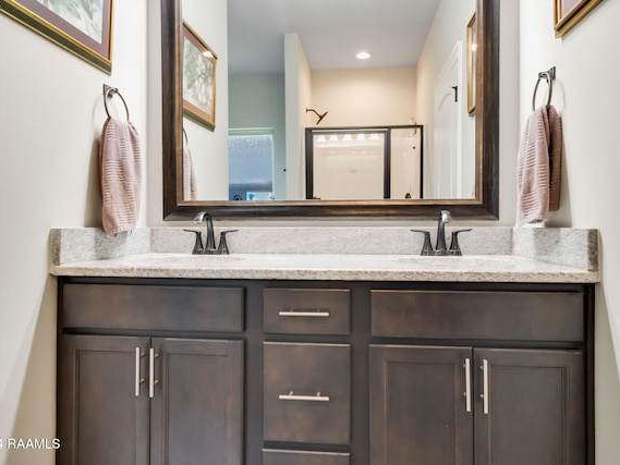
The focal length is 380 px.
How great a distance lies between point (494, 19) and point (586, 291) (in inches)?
45.3

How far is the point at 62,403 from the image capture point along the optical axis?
1216 mm

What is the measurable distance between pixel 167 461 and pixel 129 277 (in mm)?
573

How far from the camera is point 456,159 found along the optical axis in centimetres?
162

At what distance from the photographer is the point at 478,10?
5.18 ft

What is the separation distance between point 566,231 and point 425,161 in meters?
0.63

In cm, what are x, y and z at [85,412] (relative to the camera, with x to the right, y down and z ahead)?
(-70, 56, 121)

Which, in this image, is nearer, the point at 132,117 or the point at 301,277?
the point at 301,277

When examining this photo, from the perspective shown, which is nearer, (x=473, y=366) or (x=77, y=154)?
(x=473, y=366)

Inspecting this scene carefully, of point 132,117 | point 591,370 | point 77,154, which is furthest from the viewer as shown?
point 132,117

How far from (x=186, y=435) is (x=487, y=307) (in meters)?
0.96

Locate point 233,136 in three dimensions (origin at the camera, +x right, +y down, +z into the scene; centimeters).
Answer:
(-34, -43, 173)

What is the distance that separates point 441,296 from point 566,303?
34 centimetres

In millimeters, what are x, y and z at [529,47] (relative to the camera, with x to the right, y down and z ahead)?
(838, -709, 1464)

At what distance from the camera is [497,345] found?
3.54 feet

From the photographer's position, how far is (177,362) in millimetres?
1177

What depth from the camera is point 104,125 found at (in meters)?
1.40

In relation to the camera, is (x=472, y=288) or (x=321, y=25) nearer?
(x=472, y=288)

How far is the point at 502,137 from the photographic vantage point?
5.16 feet

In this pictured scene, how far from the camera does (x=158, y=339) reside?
3.89 feet

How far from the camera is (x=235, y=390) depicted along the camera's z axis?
115 cm

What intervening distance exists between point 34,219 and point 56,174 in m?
0.16

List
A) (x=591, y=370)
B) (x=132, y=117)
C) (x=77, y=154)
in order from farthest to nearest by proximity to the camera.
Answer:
1. (x=132, y=117)
2. (x=77, y=154)
3. (x=591, y=370)
